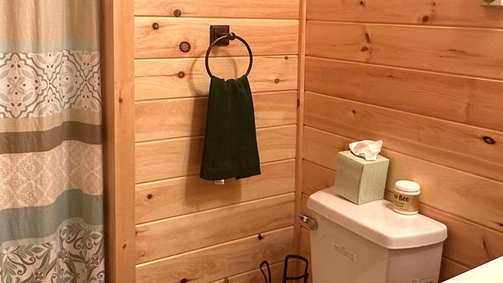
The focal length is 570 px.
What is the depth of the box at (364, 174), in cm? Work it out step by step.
Edges: (335, 177), (387, 177)
Physical span ≈ 16.2 cm
Span in pixels = 387 − 335 = 52 px
Distance = focal length × physical span ÷ span in pixels = 570 × 16.2 ÷ 52 = 177.6 cm
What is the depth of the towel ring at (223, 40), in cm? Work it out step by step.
Edges: (214, 24), (214, 80)
Physical span ≈ 18.2 cm
Span in pixels = 80 − 24 = 56 px
Distance = focal length × physical span ÷ span in pixels = 570 × 18.2 ÷ 56 = 185.2 cm
